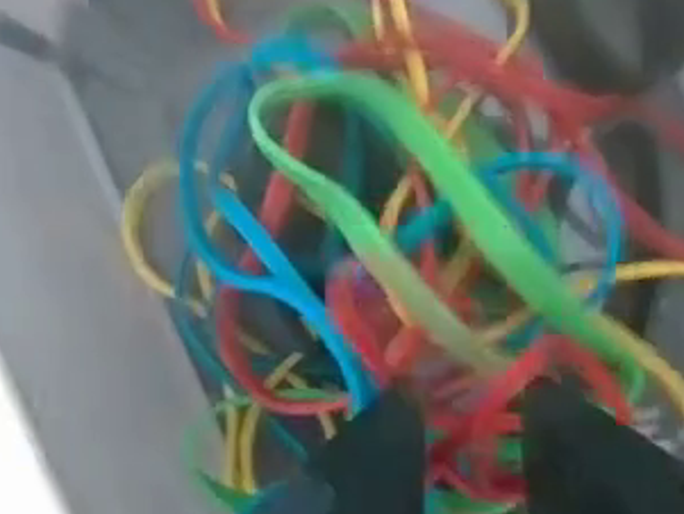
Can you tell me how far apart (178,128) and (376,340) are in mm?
68

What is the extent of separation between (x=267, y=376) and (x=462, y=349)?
44 millimetres

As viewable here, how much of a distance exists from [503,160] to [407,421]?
70 mm

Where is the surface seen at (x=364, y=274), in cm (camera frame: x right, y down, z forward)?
(0.4, 0.3, 12.8)

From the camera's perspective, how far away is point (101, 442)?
0.17 meters

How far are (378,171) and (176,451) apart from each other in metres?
0.08

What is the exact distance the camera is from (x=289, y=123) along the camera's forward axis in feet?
0.49

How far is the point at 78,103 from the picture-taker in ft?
0.55

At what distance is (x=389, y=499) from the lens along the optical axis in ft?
0.24

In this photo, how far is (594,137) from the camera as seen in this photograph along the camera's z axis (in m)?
0.15

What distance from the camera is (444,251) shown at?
0.13 m

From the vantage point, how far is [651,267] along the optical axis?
14.6 centimetres

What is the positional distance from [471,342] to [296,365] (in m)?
0.04

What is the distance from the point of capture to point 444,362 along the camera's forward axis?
0.12 m

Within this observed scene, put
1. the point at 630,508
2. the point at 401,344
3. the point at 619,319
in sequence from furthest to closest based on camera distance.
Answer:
the point at 619,319 → the point at 401,344 → the point at 630,508

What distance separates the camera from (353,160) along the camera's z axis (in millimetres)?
150

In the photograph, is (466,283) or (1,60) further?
(1,60)

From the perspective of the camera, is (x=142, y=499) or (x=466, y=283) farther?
(x=142, y=499)

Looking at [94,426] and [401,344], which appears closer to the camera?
[401,344]

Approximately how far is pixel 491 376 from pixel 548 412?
0.03 meters

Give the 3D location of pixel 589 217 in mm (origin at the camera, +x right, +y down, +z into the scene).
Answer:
(51, -8, 148)

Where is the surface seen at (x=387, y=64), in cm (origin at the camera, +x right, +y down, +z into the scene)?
(0.9, -3.8, 14.8)

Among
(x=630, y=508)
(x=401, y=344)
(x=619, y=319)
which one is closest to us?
(x=630, y=508)
